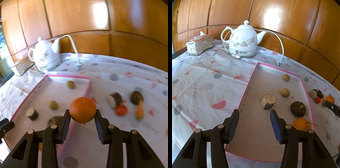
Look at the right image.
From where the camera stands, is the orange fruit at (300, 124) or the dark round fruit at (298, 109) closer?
The orange fruit
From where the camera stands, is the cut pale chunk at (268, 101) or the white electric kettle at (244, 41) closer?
The cut pale chunk
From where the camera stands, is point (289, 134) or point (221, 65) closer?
Point (289, 134)
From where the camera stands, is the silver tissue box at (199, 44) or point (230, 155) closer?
Point (230, 155)
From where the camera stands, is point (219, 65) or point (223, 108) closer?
Point (223, 108)
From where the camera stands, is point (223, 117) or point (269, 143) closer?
Point (269, 143)
